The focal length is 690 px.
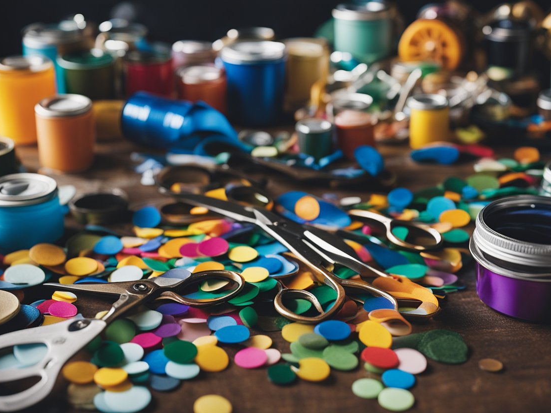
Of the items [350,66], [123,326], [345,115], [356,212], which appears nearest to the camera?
[123,326]

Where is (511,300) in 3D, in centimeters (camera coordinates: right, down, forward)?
(17, 7, 50)

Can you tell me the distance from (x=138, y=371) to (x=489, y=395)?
222 mm

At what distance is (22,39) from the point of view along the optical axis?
131 cm

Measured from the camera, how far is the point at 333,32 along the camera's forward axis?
1080mm

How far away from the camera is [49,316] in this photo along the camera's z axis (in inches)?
19.8

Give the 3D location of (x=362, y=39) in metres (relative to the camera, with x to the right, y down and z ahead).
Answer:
(0.13, -0.24, 0.98)

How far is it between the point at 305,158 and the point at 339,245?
8.7 inches

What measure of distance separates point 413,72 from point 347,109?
0.36 ft

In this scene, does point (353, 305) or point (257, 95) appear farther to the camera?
point (257, 95)

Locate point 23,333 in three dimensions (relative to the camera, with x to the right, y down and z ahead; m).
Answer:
(-0.16, 0.08, 0.45)

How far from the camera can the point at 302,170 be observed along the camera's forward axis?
2.37 feet

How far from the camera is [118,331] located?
48cm

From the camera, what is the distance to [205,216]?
2.11ft

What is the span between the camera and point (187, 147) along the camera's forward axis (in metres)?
0.81

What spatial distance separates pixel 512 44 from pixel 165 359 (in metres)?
0.67

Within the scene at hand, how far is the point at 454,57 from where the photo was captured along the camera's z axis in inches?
37.7

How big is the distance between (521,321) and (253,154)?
39 cm

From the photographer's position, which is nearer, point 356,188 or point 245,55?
point 356,188

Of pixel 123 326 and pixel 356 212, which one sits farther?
pixel 356 212

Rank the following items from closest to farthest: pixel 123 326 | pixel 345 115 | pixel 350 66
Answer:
pixel 123 326 < pixel 345 115 < pixel 350 66

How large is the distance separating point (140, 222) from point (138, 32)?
1.50 feet

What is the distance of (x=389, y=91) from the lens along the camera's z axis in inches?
36.3
